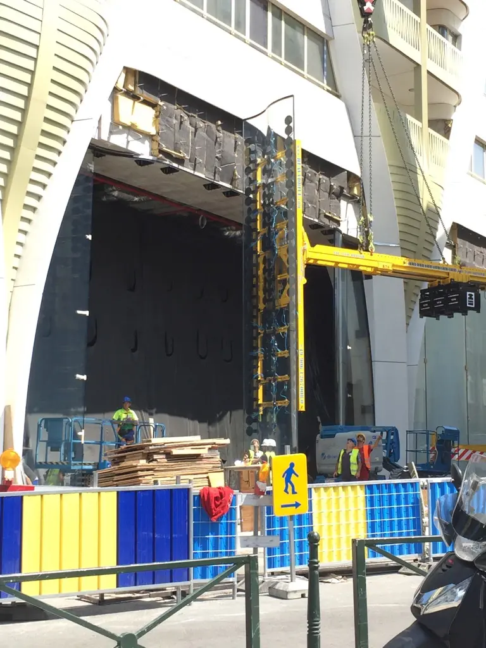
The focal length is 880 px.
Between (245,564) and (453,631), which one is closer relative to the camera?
(453,631)

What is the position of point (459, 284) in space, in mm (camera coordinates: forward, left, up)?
(23516, -5808, 1060)

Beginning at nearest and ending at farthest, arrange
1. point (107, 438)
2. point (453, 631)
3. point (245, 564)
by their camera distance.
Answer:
point (453, 631) < point (245, 564) < point (107, 438)

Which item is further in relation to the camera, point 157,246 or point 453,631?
point 157,246

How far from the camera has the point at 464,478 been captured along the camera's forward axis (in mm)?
4641

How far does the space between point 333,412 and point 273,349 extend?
10434 millimetres

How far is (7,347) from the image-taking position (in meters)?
16.2

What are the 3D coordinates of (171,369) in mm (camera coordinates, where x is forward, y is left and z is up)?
(27188, 2206, -1402)

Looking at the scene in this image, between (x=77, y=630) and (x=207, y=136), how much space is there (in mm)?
14632

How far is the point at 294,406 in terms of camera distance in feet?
65.6

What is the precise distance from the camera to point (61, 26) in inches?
642

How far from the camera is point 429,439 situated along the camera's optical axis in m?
33.7

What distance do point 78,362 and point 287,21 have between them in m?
12.5

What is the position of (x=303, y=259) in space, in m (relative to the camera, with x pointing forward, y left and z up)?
(21.83, -1.50, 1.60)

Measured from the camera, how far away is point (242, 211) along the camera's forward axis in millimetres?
23719

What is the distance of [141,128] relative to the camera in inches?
758

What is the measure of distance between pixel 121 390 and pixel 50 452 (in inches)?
325

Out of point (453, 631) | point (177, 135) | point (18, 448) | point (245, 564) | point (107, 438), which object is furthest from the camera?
point (107, 438)

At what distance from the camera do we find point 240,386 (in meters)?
29.8

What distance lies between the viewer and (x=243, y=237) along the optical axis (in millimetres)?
21500

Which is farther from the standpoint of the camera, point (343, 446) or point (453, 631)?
point (343, 446)

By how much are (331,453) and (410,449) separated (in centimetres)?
676

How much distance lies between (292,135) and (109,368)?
869 cm
